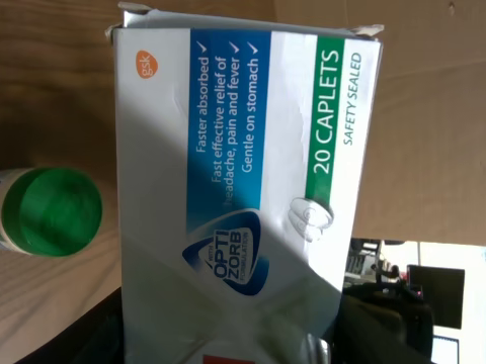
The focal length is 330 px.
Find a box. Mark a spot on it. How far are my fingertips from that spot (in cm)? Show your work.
Where the fingertips would meet: at (219, 298), depth ≈ 9.5 cm
Box: at (244, 92), depth ≈ 6.5 cm
Ahead = object depth - fingertip depth = 6.5 - 9.5 = -3.0 cm
Right of the fingertips ≈ 0.5 cm
Down from the fingertips ≈ -5.1 cm
Distance = √(ahead² + right² + down²) = √((-3.0)² + 0.5² + (-5.1)²) = 5.9 cm
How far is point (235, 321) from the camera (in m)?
0.07
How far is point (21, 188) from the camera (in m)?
0.22
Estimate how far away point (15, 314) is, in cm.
28.6
